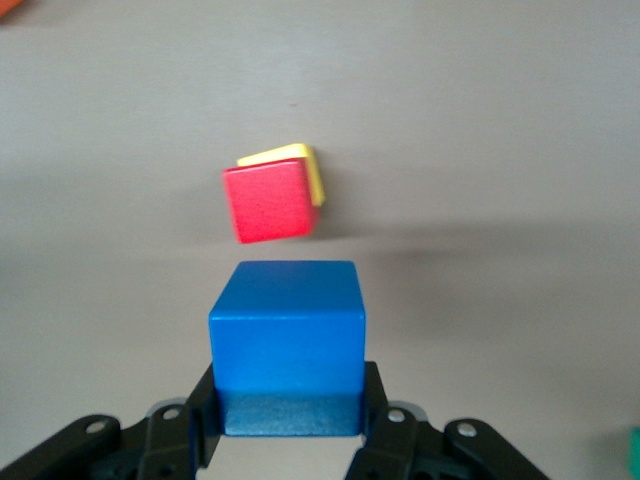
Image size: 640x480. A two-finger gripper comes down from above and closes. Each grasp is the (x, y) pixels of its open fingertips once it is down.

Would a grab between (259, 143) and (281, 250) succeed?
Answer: Yes

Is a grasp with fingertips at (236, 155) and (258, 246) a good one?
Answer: Yes

